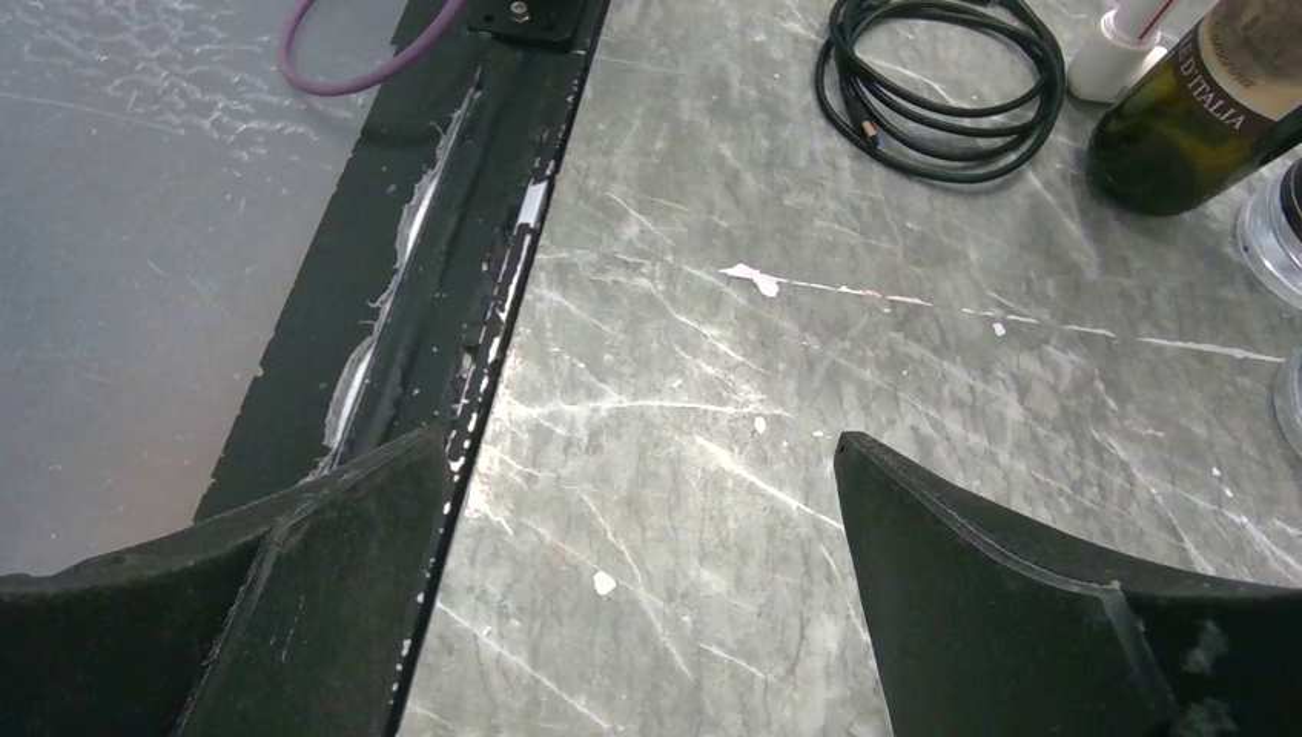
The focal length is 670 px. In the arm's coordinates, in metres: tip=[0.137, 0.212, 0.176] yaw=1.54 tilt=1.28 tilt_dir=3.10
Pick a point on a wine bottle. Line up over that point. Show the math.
Wine bottle: at (1204, 118)
Where the gripper would land: (642, 555)
Offset right in the picture ~ 0.276 m
Offset up in the picture ~ 0.201 m
Picture right, in the arm's axes = (cos(yaw), sin(yaw)) = (cos(1.54), sin(1.54)) = (0.031, 1.000)
Picture up, in the arm's axes = (-sin(yaw), cos(yaw)) = (-1.000, 0.031)
Move = offset right * picture right + offset up * picture up = 0.276 * (0.031, 1.000) + 0.201 * (-1.000, 0.031) = (-0.192, 0.282) m
New position = tip + move = (0.137, 0.212) + (-0.192, 0.282) = (-0.055, 0.494) m
Distance to move = sqrt((-0.192)**2 + 0.282**2) = 0.341 m
Lined up already (within 0.02 m)? 0.341 >= 0.02, so no
